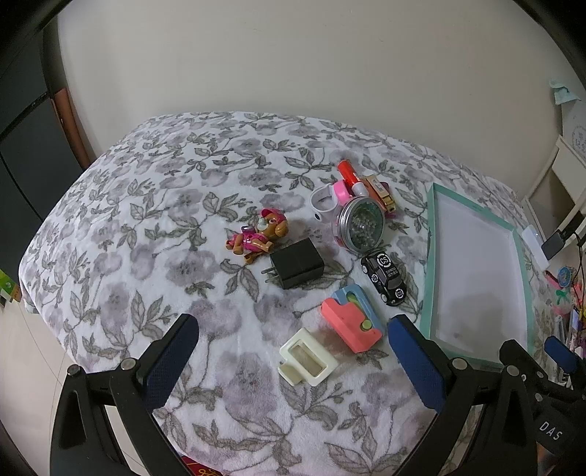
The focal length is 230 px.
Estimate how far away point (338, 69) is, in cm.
39.8
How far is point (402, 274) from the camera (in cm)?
26.1
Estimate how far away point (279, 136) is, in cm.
43.9
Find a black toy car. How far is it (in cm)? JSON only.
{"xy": [377, 265], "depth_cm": 24.2}
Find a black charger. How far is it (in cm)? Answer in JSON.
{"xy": [297, 263], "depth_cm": 23.8}
